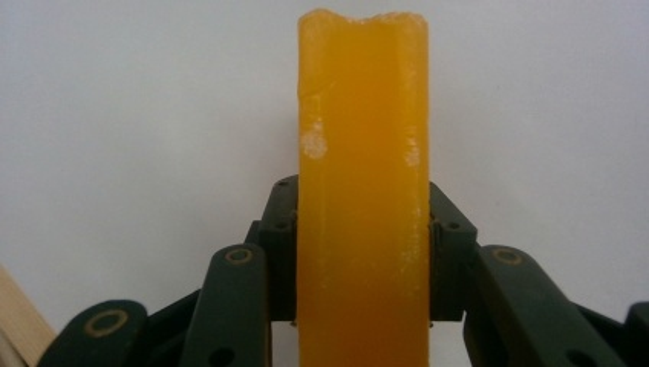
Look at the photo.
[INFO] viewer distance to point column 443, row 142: 6 inches
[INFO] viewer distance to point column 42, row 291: 6 inches
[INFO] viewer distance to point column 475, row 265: 3 inches
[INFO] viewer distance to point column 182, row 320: 3 inches
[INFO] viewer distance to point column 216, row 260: 3 inches
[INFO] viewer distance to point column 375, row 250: 3 inches
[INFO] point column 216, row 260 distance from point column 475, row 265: 2 inches
